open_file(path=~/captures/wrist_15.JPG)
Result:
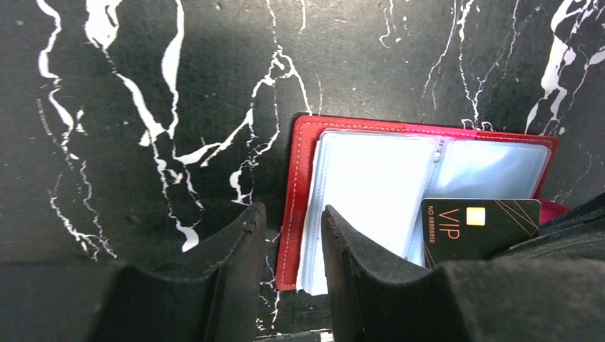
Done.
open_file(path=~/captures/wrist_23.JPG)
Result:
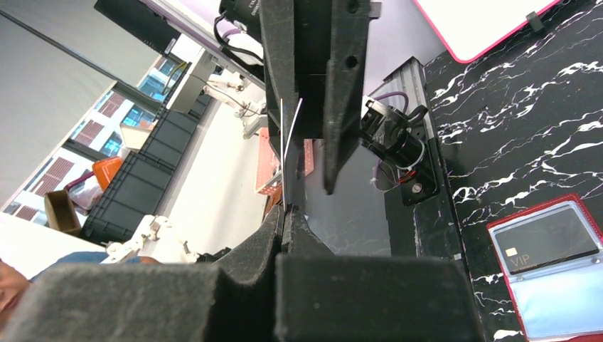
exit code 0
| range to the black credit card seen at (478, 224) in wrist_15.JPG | 162 millimetres |
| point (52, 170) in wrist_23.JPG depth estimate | 2259 millimetres |
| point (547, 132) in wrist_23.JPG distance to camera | 414 millimetres |
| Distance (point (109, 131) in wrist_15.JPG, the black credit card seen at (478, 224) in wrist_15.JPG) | 187 millimetres |
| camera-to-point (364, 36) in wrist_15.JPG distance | 140 millimetres |
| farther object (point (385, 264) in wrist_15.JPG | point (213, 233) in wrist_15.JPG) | Point (213, 233) in wrist_15.JPG |
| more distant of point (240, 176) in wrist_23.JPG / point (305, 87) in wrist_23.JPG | Point (240, 176) in wrist_23.JPG |
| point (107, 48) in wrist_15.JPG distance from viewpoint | 123 millimetres |
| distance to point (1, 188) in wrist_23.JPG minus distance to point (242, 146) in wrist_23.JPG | -883 millimetres |
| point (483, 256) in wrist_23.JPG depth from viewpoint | 403 millimetres |
